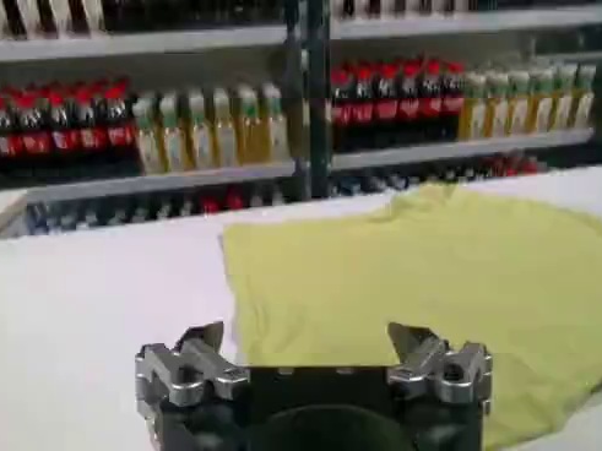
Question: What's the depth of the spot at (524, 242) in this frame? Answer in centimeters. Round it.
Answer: around 54 cm

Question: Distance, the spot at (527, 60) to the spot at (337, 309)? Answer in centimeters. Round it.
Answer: around 148 cm

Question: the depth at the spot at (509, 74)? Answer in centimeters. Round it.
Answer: around 126 cm

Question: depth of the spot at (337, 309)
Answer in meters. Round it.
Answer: around 0.42 m

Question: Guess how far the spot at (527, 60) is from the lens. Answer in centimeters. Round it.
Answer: around 148 cm

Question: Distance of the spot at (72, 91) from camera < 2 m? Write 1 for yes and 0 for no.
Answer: 1

